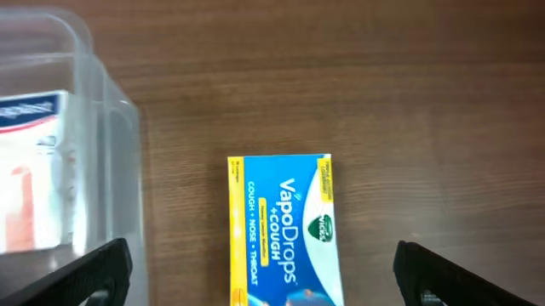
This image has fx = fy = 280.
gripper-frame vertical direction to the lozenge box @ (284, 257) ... down
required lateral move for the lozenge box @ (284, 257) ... right
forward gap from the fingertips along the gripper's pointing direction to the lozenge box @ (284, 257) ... 0.08 metres
